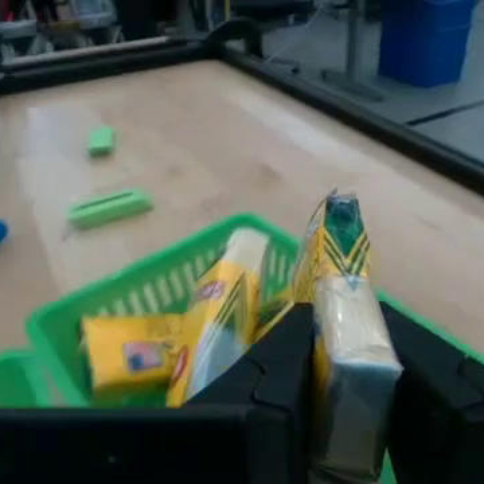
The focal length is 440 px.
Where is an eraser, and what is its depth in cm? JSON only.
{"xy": [104, 209], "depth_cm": 31.5}
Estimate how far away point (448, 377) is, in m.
0.067
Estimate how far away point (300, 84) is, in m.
0.518
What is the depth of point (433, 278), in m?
0.268
